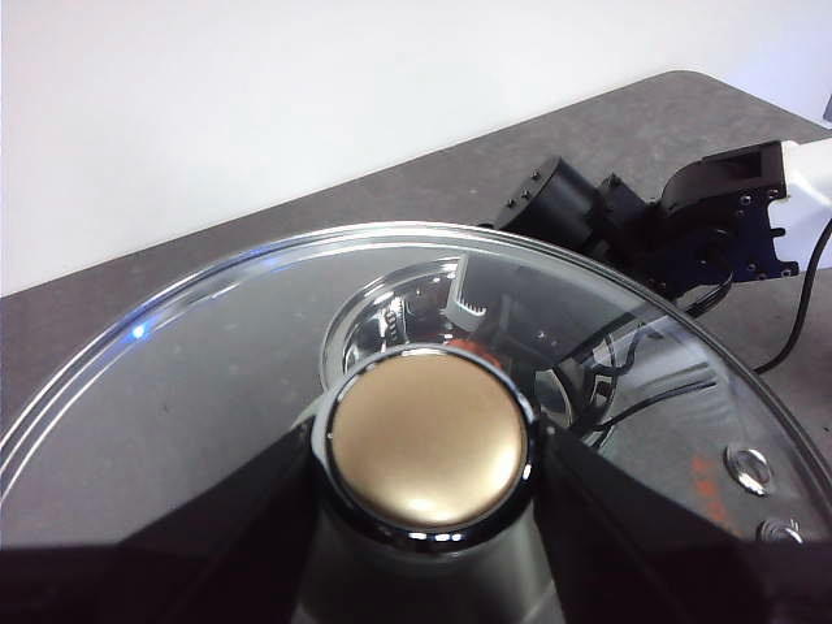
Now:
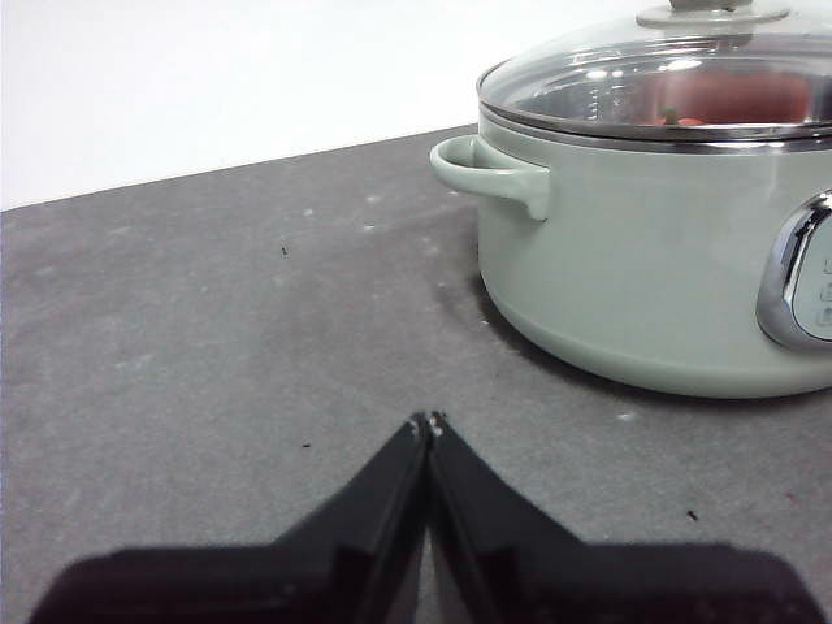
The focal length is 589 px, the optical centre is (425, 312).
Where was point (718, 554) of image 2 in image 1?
on the gripper
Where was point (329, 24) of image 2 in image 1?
[158, 147]
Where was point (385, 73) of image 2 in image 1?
[218, 176]
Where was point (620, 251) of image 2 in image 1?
hidden
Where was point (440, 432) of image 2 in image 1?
on the gripper
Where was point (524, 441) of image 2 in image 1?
hidden
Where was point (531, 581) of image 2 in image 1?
on the gripper
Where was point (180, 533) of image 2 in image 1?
out of view
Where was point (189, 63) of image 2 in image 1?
[24, 203]
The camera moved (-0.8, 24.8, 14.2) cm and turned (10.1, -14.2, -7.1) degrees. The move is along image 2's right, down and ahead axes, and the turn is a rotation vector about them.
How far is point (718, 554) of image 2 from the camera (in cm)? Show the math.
In image 1: it moves with the camera, so can't triangulate
Estimated depth ≈ 5.6 cm
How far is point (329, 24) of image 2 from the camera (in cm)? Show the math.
In image 1: (158, 147)
Lens distortion: small
Without the rotation = (158, 147) rotated by (-10.1, 14.2, 7.1) degrees = (339, 243)
Parallax in y = 243 - 24 = 219 px
Pixels from centre = 243 - 312 = -69 px
Depth = (focal length * move down - pixels from centre * move ahead) / parallax = (589 * 24.8 - (-69) * 14.2) / 219 = (14607.2 - (-979.8)) / 219 = 15587 / 219 = 71.2 cm
